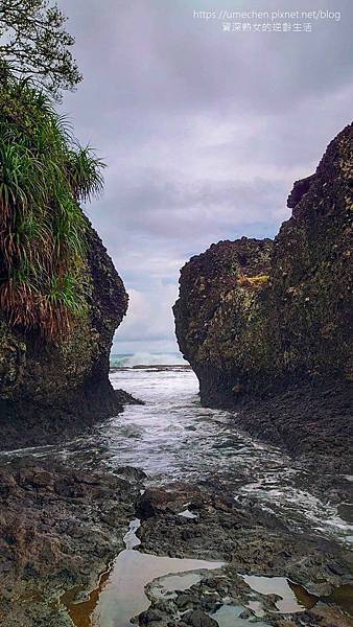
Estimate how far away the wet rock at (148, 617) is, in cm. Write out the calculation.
Endpoints: (138, 618), (161, 618)
Real size ≈ 12.6 cm
Size in pixels = 161 - 138 = 23 px
Focal length ≈ 480 px
Distance = focal length * real size / size in pixels = 480 * 12.6 / 23 = 263.0 cm
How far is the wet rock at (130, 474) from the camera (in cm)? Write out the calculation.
Endpoints: (115, 469), (146, 477)
Real size ≈ 37.7 cm
Size in pixels = sqrt((146 - 115)^2 + (477 - 469)^2) = 32 px
Distance = focal length * real size / size in pixels = 480 * 37.7 / 32 = 565.5 cm
